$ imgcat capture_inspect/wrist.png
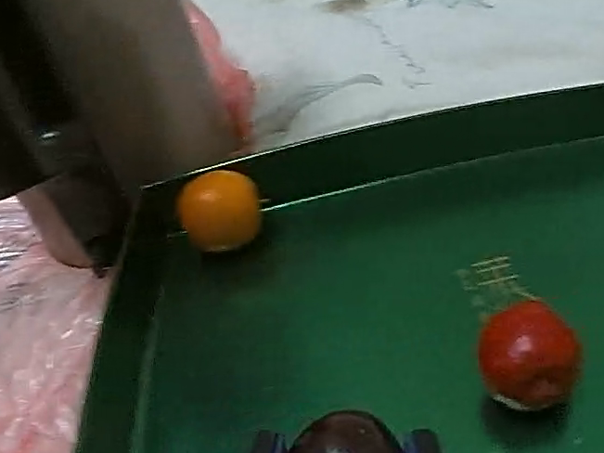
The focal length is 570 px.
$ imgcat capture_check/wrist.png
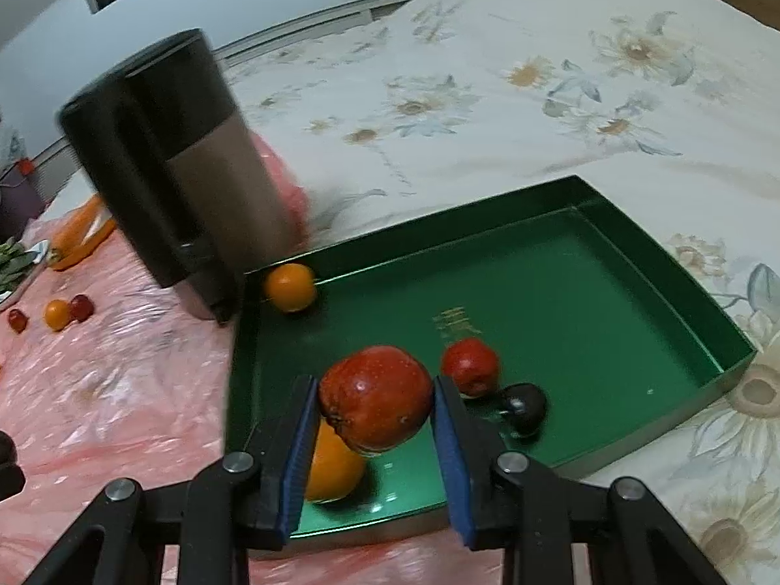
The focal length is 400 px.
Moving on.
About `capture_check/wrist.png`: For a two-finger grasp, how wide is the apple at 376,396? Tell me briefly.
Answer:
Best guess: 1.3 inches.
